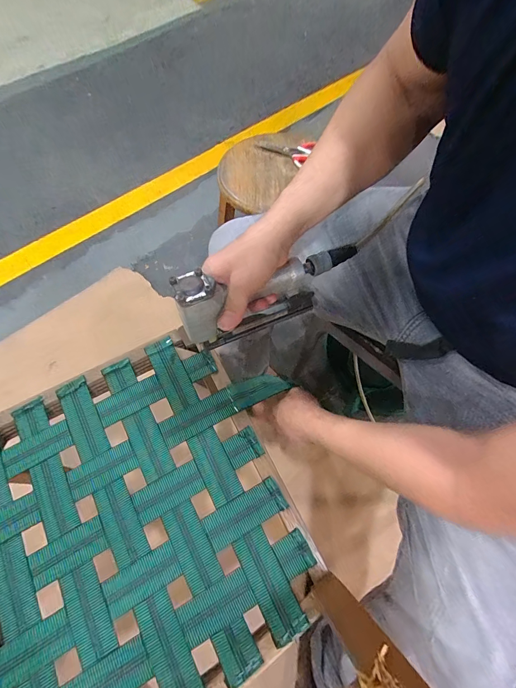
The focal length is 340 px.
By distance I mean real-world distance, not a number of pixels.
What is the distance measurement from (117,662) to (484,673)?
15.60 inches

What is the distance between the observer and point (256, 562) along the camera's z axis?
439 mm

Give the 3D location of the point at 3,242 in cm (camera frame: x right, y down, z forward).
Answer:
(-92.8, -36.9, 122.0)

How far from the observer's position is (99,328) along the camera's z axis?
1038 mm

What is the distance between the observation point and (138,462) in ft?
1.585

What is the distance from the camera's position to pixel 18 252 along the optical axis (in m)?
1.150

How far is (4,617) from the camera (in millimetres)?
402

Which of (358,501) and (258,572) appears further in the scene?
(358,501)

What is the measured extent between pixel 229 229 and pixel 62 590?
1.847 ft

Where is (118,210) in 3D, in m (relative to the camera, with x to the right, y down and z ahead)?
(-0.534, -0.510, 1.283)

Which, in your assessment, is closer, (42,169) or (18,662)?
(18,662)

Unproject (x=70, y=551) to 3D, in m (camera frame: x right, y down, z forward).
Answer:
(-0.243, 0.269, 0.434)

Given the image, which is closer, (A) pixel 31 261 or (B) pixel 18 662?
(B) pixel 18 662

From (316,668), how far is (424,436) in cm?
59.4

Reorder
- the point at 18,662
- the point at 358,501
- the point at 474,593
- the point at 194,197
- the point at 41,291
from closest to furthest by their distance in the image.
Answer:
the point at 474,593 < the point at 18,662 < the point at 358,501 < the point at 41,291 < the point at 194,197

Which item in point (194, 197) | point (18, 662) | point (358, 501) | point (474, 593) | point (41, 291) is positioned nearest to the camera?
point (474, 593)

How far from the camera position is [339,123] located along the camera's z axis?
0.365 meters

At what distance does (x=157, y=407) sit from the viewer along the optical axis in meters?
0.517

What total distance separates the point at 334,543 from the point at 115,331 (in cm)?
86.4

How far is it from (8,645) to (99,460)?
0.215 metres

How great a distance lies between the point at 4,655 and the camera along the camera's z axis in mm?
388

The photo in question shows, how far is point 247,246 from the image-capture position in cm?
37.8

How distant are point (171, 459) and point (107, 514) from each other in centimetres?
10.6
